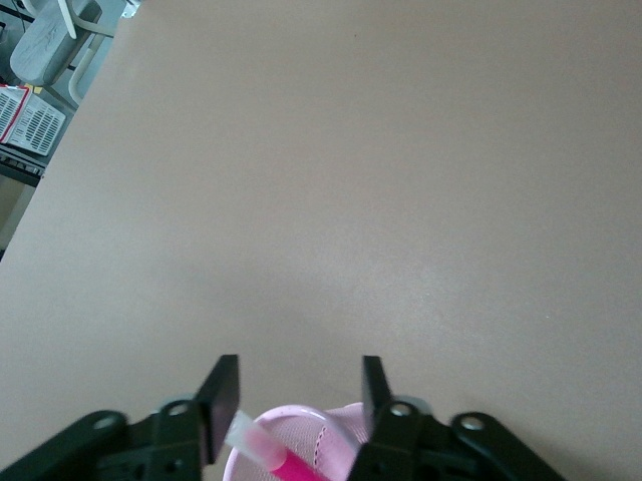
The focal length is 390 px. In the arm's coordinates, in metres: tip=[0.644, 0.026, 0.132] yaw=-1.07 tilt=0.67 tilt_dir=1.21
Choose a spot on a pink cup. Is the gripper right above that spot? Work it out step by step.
Pink cup: pixel (331, 428)
Going straight down, the gripper lands at: (397, 397)
Error right in the image ≈ -0.009 m
Error up in the image ≈ -0.017 m
Image right, in the arm's axes = (cos(yaw), sin(yaw)) = (cos(-1.07), sin(-1.07)) = (0.480, -0.877)
Image up, in the arm's axes = (-sin(yaw), cos(yaw)) = (0.877, 0.480)
Move = error right × image right + error up × image up = -0.009 × (0.480, -0.877) + (-0.017) × (0.877, 0.480) = (-0.019, 0.000) m
Goal = tip + move = (0.644, 0.026) + (-0.019, 0.000) = (0.625, 0.026) m
Length of the move = √((-0.019)² + 0.000²) = 0.019 m
Lined up (within 0.02 m)? 0.019 < 0.02, so yes
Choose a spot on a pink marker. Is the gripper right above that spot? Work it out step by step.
Pink marker: pixel (268, 453)
Going straight down, the gripper lands at: (397, 397)
Error right in the image ≈ -0.035 m
Error up in the image ≈ -0.027 m
Image right, in the arm's axes = (cos(yaw), sin(yaw)) = (cos(-1.07), sin(-1.07)) = (0.480, -0.877)
Image up, in the arm's axes = (-sin(yaw), cos(yaw)) = (0.877, 0.480)
Move = error right × image right + error up × image up = -0.035 × (0.480, -0.877) + (-0.027) × (0.877, 0.480) = (-0.040, 0.018) m
Goal = tip + move = (0.644, 0.026) + (-0.040, 0.018) = (0.604, 0.044) m
Length of the move = √((-0.040)² + 0.018²) = 0.044 m
Lined up (within 0.02 m)? 0.044 ≥ 0.02, so no
